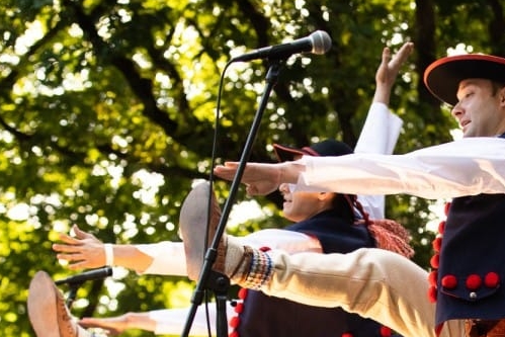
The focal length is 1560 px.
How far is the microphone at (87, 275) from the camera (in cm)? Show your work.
Edges: (57, 285), (111, 267)
Real size across the line of sight ≈ 21.2 cm
Apparent size = √((111 - 57)² + (285 - 267)²) = 57 px
Distance = focal length × real size / apparent size = 1560 × 21.2 / 57 = 580.2 cm
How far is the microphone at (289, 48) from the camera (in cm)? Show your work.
Edges: (230, 58), (332, 43)
Real size across the line of sight ≈ 27.1 cm
Apparent size = √((332 - 230)² + (58 - 43)²) = 103 px
Distance = focal length × real size / apparent size = 1560 × 27.1 / 103 = 410.4 cm
